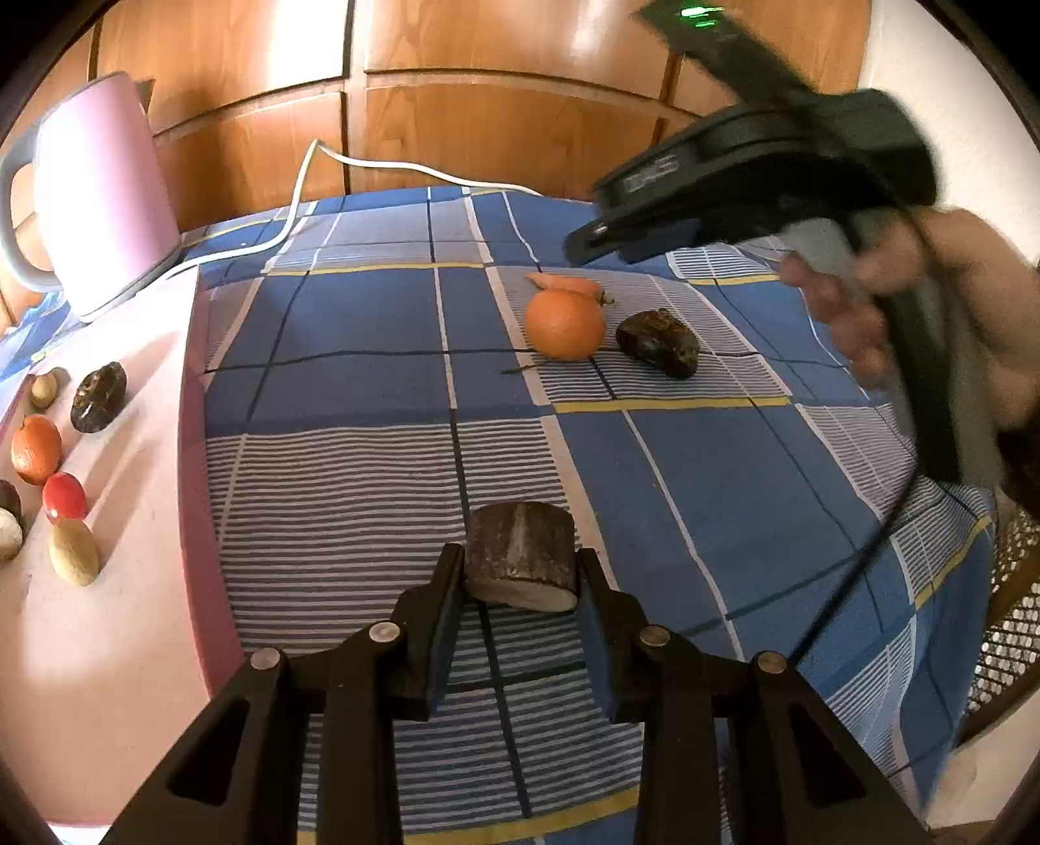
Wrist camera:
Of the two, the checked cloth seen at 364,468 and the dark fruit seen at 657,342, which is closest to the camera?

Closer: the checked cloth

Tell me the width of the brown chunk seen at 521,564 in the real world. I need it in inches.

I'd say 1.1 inches.

